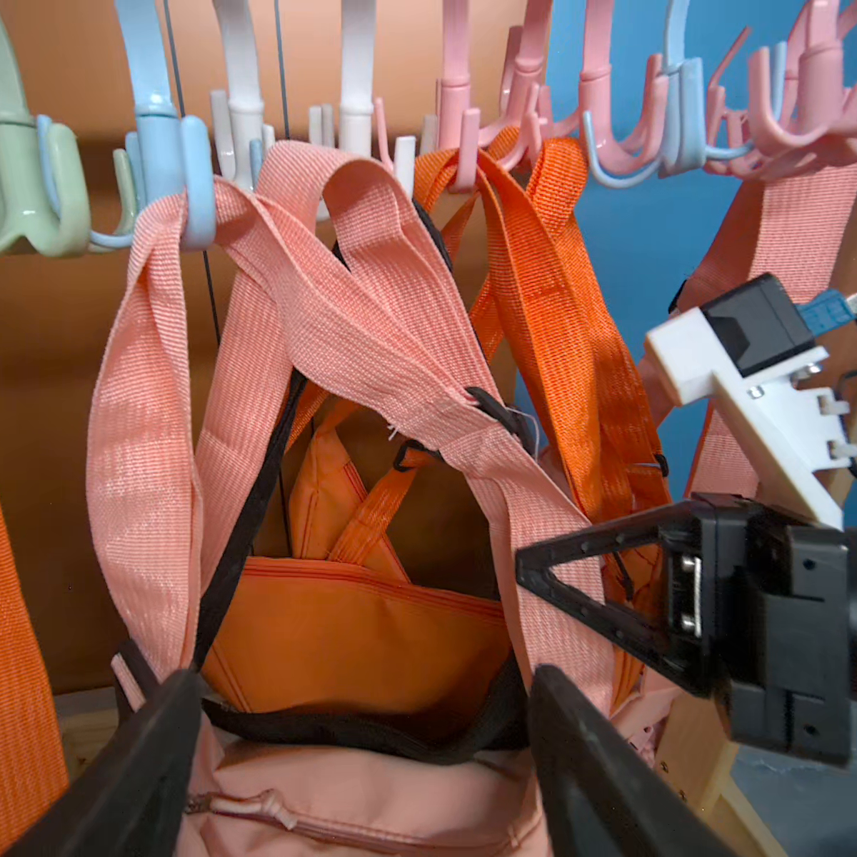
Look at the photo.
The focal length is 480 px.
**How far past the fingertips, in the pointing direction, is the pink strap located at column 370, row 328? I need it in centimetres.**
11.5

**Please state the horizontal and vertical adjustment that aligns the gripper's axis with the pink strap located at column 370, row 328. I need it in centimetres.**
0.1 to the right / 3.5 up

